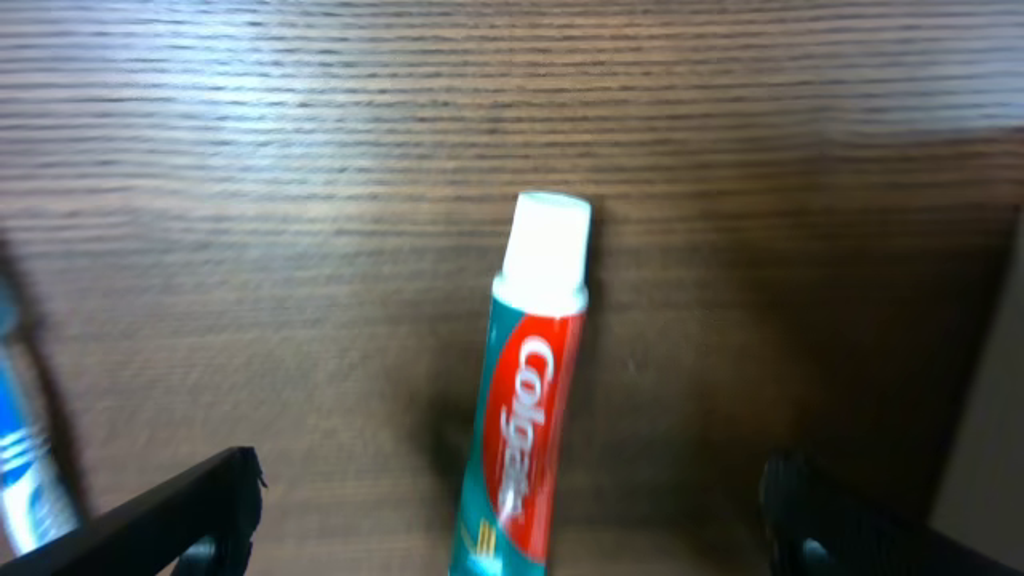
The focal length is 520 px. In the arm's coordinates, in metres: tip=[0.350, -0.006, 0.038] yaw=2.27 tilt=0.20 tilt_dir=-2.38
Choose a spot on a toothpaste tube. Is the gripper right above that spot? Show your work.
Toothpaste tube: at (538, 306)
Spot straight below the gripper: (509, 412)
Gap right in the picture ≈ 0.006 m
Gap up in the picture ≈ 0.025 m
Picture right, in the arm's axes = (cos(yaw), sin(yaw)) = (cos(2.27), sin(2.27)) = (-0.644, 0.765)
Picture up, in the arm's axes = (-sin(yaw), cos(yaw)) = (-0.765, -0.644)
Move = gap right · picture right + gap up · picture up = 0.006 · (-0.644, 0.765) + 0.025 · (-0.765, -0.644) = (-0.023, -0.012) m
Target = tip + move = (0.350, -0.006) + (-0.023, -0.012) = (0.327, -0.018) m
Length of the move = √((-0.023)² + (-0.012)²) = 0.026 m
Lined up (within 0.02 m)? 0.026 ≥ 0.02, so no
